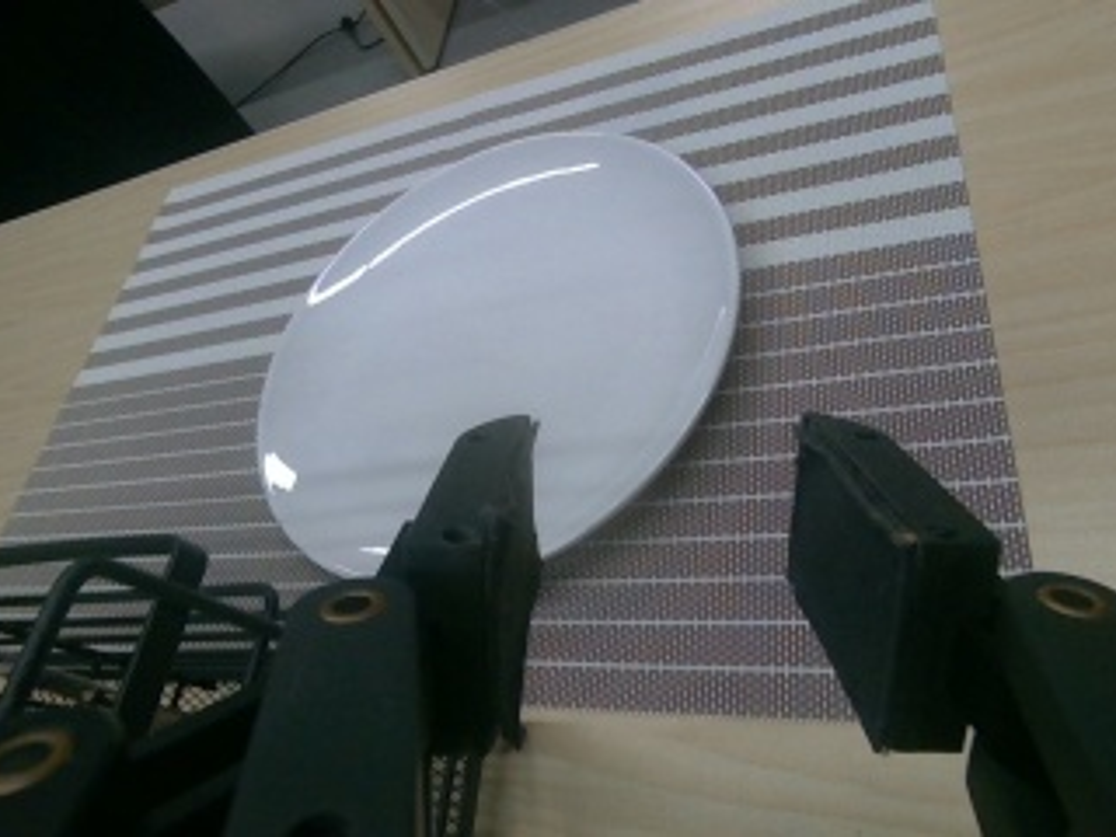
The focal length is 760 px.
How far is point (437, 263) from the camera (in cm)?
33.1
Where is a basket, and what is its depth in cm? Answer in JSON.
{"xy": [50, 612], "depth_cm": 9.5}
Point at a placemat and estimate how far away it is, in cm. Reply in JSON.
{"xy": [905, 263], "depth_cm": 24.8}
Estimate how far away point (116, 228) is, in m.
0.491
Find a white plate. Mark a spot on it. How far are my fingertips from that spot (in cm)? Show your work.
Where the fingertips would meet: at (656, 478), depth ~ 11.2 cm
White plate: at (503, 329), depth ~ 29.8 cm
Forward = object depth - fingertip depth = 29.8 - 11.2 = 18.6 cm
Right of the fingertips ~ -4.5 cm
Down from the fingertips ~ -4.5 cm
Distance = sqrt(forward**2 + right**2 + down**2) = sqrt(18.6**2 + (-4.5)**2 + (-4.5)**2) = 19.7 cm
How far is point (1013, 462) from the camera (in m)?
0.205
